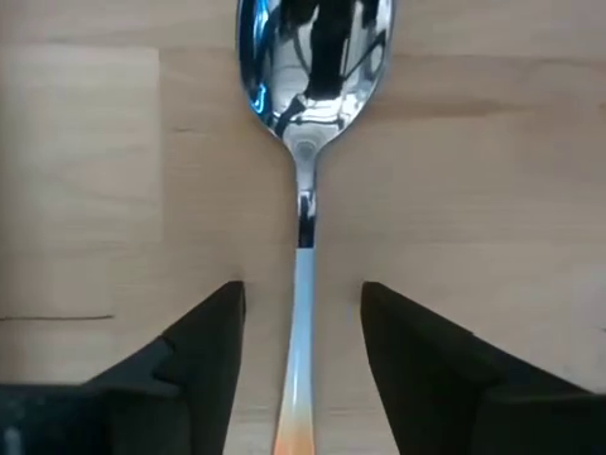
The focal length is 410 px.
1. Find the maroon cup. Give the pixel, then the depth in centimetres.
There isn't a maroon cup in this view.
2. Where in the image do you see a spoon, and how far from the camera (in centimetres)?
(308, 76), 9.3 cm
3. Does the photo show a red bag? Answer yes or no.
No
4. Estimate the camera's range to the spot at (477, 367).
6.5 cm or so.
